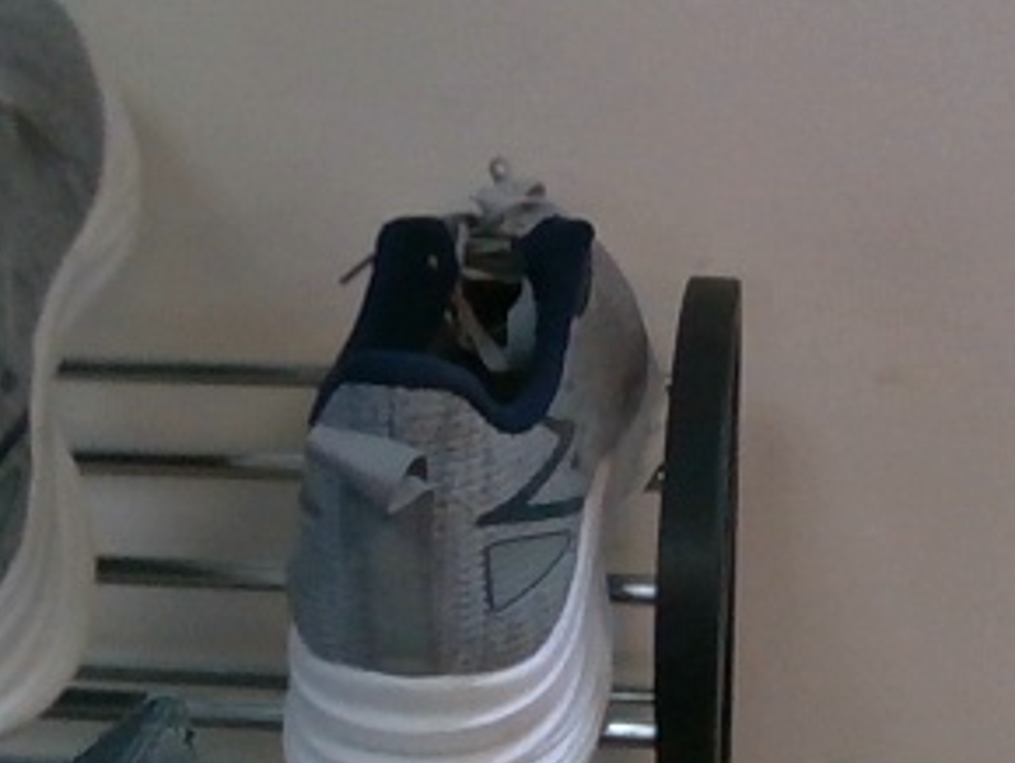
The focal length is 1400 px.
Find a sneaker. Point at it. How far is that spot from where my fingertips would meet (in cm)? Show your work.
Where the fingertips would meet: at (771, 749), depth ≈ 10.0 cm
Sneaker: at (488, 400), depth ≈ 31.6 cm
Forward = object depth - fingertip depth = 31.6 - 10.0 = 21.6 cm
Right of the fingertips ≈ -4.7 cm
Down from the fingertips ≈ -3.1 cm
Total distance = sqrt(forward^2 + right^2 + down^2) = sqrt(21.6^2 + (-4.7)^2 + (-3.1)^2) = 22.3 cm
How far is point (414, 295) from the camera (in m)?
0.337
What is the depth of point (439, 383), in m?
0.306
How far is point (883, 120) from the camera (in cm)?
48.7
